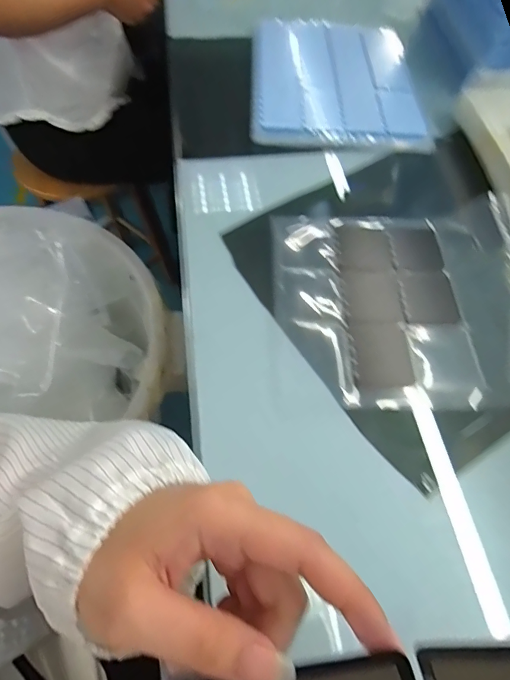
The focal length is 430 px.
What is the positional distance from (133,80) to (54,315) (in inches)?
22.59

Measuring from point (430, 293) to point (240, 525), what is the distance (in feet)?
0.970

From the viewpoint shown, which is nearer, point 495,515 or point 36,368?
point 495,515

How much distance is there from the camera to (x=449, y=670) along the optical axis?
0.439ft

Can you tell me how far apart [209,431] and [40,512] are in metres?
0.161

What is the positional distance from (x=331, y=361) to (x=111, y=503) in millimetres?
208

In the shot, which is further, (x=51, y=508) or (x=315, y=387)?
(x=315, y=387)

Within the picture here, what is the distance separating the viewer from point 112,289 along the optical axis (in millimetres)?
650

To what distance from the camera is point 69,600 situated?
16.9 centimetres

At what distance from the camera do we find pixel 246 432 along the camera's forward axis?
1.097 ft

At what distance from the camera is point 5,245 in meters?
0.622

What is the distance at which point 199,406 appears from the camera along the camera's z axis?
335 millimetres

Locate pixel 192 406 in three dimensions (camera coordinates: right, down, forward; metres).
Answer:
(-0.049, 0.051, 0.334)

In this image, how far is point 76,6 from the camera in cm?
61.7

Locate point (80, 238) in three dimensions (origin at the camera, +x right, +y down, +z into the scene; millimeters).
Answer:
(-253, -147, 624)

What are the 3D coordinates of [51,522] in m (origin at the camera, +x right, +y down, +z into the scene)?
(-0.084, 0.075, 0.177)

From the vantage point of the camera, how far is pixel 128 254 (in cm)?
64.0

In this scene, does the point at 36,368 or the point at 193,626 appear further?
the point at 36,368

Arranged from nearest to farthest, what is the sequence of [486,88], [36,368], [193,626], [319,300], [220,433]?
1. [193,626]
2. [220,433]
3. [319,300]
4. [486,88]
5. [36,368]

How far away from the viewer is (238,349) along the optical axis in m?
0.360

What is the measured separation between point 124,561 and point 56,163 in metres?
0.860

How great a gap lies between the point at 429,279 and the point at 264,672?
13.18 inches

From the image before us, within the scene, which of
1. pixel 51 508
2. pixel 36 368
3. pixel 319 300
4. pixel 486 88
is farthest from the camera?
pixel 36 368
